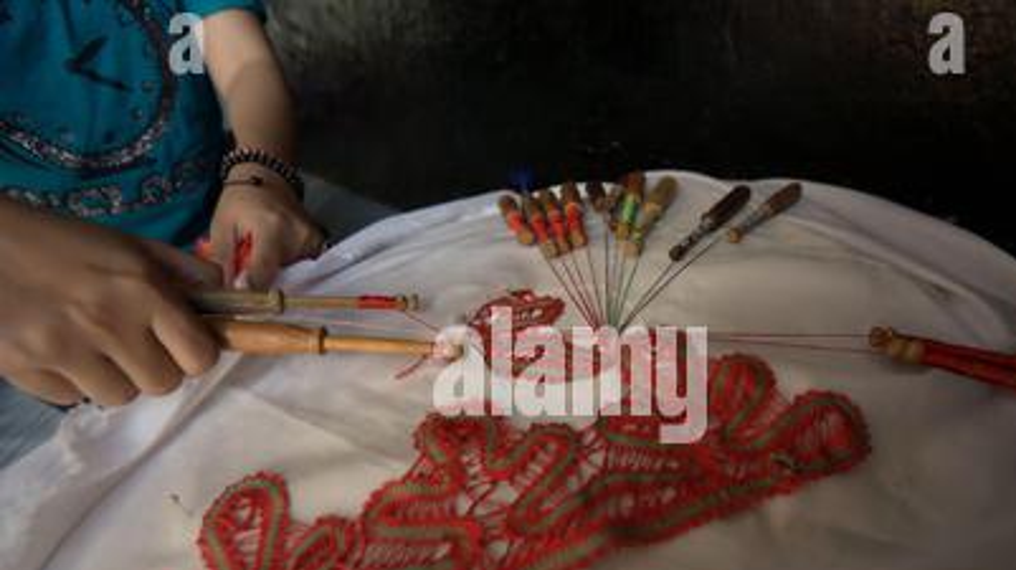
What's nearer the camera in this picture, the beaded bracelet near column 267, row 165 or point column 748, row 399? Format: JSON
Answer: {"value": "point column 748, row 399"}
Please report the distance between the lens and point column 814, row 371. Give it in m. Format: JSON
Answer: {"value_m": 0.553}
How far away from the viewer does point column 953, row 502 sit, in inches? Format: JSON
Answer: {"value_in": 20.1}
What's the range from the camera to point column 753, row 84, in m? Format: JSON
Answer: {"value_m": 0.867}
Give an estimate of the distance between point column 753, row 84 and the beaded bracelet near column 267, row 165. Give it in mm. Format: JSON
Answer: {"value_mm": 419}
